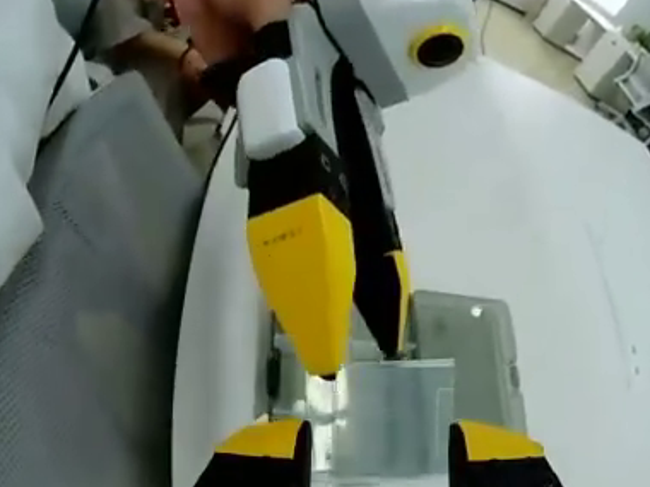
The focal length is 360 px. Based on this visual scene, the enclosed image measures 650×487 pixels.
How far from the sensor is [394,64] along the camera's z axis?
0.149 metres

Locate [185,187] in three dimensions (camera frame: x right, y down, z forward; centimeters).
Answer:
(-13.9, -5.6, 34.0)

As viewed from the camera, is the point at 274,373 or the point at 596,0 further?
the point at 596,0

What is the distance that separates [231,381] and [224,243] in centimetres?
13.0

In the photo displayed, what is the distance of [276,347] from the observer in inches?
10.13

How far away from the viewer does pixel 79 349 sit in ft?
0.678

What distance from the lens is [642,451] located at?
0.295m

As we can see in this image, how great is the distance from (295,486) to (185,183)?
1.051 ft

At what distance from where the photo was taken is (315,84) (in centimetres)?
11.0

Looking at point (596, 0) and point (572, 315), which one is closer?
point (572, 315)

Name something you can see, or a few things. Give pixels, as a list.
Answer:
- divider (389, 417)

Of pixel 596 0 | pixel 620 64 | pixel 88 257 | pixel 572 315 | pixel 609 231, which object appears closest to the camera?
pixel 88 257

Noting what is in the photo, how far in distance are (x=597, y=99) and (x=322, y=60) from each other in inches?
159.16

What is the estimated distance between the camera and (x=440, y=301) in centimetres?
32.0

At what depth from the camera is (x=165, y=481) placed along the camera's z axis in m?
0.231

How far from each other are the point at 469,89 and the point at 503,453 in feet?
2.205

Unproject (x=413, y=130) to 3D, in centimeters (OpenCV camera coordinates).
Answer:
(12.2, -16.3, 49.0)

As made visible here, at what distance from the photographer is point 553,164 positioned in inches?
21.70
